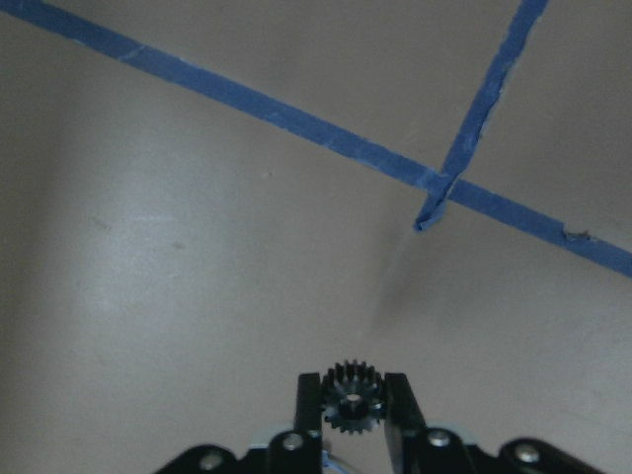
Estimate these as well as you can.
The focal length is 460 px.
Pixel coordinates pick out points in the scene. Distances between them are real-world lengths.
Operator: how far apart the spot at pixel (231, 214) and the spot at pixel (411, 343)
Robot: 100 millimetres.
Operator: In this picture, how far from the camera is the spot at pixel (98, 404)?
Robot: 220 millimetres.
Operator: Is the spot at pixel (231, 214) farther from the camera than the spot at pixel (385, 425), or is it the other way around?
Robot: The spot at pixel (231, 214).
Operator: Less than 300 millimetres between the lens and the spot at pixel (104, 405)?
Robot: Yes.
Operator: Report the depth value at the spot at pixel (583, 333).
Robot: 208 millimetres.
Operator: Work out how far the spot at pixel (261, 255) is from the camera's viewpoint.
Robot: 203 millimetres.
